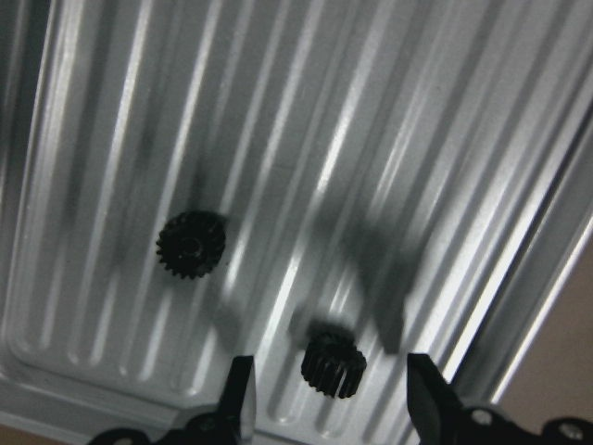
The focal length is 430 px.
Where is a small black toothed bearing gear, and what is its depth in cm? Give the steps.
Pixel: (190, 243)
Endpoints: (157, 245), (224, 245)
Apparent size = 224 - 157 = 67 px
Physical size ~ 2.2 cm
Distance from the camera = focal length * physical size / apparent size = 430 * 2.2 / 67 = 14.1 cm
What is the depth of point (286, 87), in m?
0.138
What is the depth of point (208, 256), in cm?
14.2
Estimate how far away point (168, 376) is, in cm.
16.8
